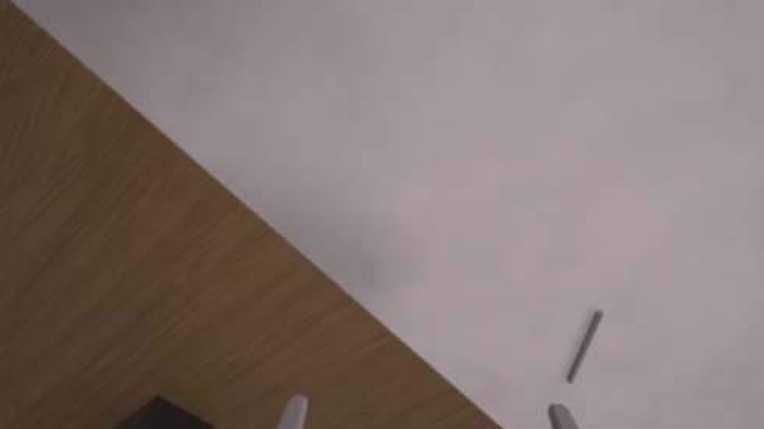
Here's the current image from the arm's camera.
* **estimated depth of the driver bit (centimetres):** 23.7
* **the driver bit offset left or right of the jaws (centimetres; use signs: + is right):** 9.7
* **Euclidean distance to the surface at (747, 113) from fingertips (centimetres):** 17.5
* **the surface at (691, 206) side-to-side offset from the gripper axis (centimetres; count right as positive):** 12.6
* **TCP to the surface at (691, 206) along tool axis (centimetres):** 10.0
